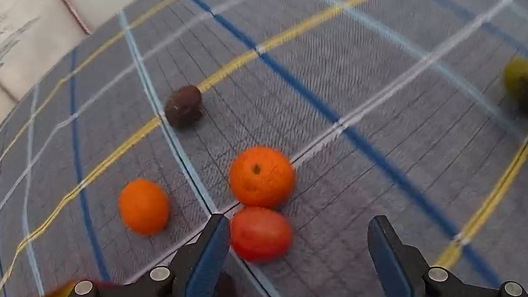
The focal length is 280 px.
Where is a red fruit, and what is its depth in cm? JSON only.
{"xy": [262, 234], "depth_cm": 13.3}
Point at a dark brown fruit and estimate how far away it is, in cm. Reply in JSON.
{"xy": [183, 106], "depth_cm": 18.8}
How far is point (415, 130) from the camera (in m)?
0.179
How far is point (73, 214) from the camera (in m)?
0.181
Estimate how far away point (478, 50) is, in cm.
20.9
